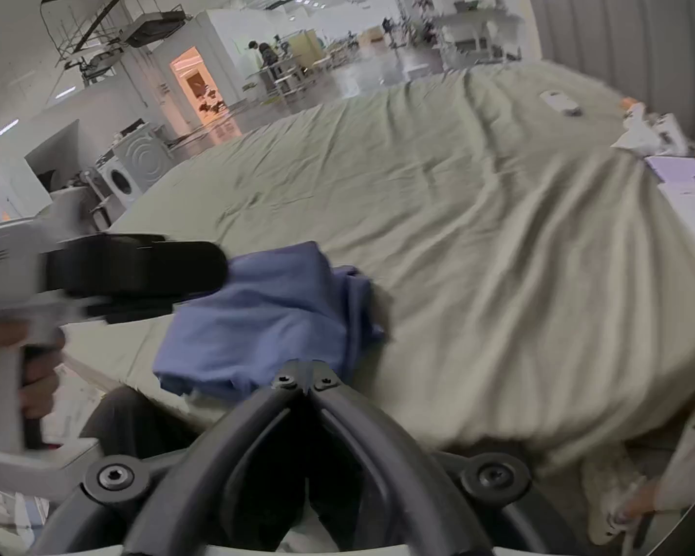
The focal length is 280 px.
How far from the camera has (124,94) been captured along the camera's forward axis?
468.0 centimetres

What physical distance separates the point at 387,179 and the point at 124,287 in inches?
15.82

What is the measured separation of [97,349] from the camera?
365 mm

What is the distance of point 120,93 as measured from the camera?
4.563 meters

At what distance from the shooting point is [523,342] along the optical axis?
204mm

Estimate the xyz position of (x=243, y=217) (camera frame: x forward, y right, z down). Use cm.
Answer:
(49.8, -20.0, -11.5)

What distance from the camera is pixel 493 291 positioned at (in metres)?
0.246

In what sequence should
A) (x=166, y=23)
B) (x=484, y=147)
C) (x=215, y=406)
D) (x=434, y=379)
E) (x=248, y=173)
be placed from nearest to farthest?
(x=434, y=379) → (x=215, y=406) → (x=484, y=147) → (x=248, y=173) → (x=166, y=23)

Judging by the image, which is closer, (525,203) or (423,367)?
(423,367)

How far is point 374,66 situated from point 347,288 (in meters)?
5.655

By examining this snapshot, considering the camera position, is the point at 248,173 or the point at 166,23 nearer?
the point at 248,173

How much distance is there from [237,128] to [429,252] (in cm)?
512.1

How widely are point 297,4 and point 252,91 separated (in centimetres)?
299.4

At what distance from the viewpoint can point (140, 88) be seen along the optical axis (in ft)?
15.897

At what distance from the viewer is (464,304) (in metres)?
0.249

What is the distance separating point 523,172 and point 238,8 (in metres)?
8.880

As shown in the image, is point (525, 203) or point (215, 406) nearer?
point (215, 406)

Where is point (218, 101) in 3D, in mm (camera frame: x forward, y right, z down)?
(5848, -3400, -4781)

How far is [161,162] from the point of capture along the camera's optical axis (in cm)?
231.6

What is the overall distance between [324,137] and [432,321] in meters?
0.601

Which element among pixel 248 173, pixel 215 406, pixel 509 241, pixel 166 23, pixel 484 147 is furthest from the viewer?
pixel 166 23

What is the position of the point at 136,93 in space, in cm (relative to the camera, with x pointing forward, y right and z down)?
(496.0, -584.4, -514.7)

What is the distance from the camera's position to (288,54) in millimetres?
5302
